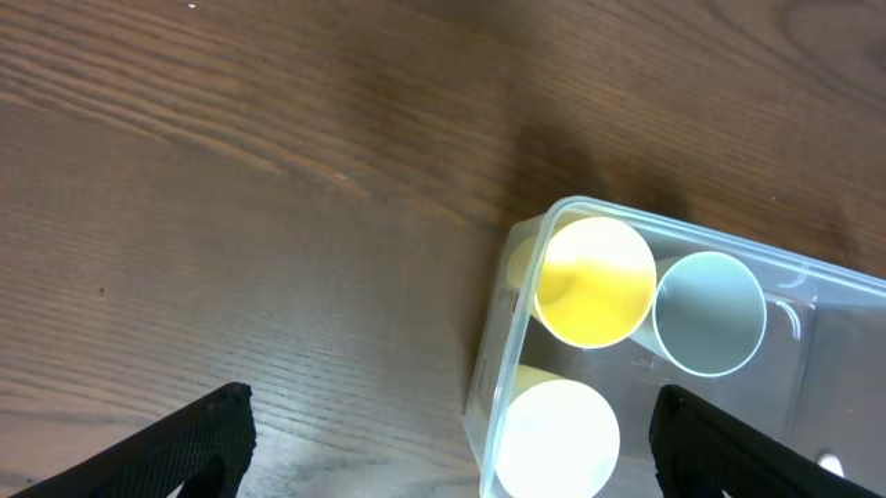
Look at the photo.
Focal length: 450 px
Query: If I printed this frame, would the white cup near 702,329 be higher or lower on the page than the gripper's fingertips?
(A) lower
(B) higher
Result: (B) higher
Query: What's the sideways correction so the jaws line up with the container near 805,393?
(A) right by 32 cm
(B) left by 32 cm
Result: (A) right by 32 cm
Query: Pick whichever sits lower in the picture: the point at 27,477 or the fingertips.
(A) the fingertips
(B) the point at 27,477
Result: (B) the point at 27,477
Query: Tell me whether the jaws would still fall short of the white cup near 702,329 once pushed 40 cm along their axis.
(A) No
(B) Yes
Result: (A) No
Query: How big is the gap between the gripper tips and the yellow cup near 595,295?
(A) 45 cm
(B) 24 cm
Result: (B) 24 cm
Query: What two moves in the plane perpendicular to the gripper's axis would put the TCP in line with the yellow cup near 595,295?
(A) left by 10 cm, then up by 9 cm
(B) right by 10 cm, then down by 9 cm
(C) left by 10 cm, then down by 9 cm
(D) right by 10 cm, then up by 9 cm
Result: (B) right by 10 cm, then down by 9 cm
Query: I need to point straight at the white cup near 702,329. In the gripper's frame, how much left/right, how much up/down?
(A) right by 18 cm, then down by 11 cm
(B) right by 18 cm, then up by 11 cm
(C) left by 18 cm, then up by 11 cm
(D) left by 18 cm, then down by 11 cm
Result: (A) right by 18 cm, then down by 11 cm
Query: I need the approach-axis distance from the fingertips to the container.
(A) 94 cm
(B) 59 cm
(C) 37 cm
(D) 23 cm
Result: (D) 23 cm
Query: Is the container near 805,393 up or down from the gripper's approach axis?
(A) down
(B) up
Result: (A) down
